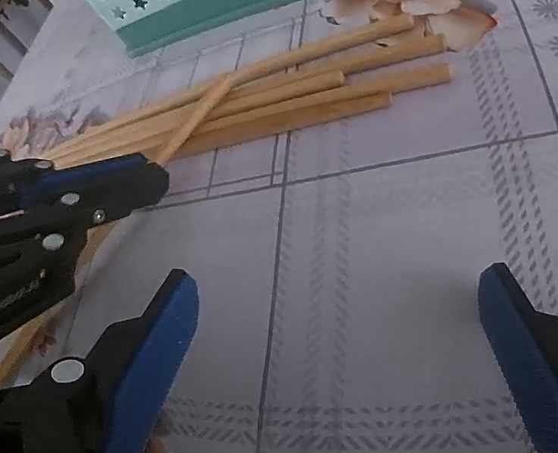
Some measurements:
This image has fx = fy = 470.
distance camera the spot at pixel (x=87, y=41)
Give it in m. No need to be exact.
About 0.34 meters.
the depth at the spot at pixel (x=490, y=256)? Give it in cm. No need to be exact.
About 12 centimeters.
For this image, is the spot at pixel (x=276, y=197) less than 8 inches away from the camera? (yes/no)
Yes.
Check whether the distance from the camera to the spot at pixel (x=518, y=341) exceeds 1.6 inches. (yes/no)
Yes.
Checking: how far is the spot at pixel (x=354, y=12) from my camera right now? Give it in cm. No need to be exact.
About 20 centimeters.
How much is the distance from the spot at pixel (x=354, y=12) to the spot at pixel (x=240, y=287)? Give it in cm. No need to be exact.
About 13 centimeters.
